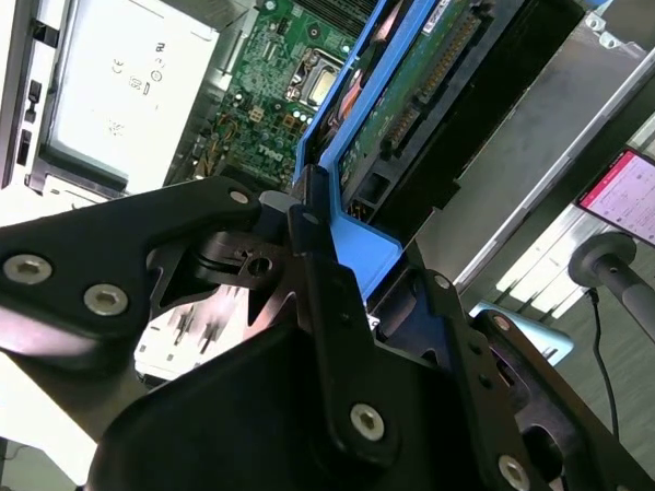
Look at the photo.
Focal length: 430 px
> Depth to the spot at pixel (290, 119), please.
41.4 centimetres
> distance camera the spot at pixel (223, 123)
41.9 centimetres
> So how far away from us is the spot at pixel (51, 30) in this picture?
23.6 centimetres
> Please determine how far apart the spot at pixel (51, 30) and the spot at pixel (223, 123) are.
19.1 centimetres
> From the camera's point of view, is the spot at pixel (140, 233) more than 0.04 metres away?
Yes
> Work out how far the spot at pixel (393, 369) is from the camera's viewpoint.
8.7 centimetres
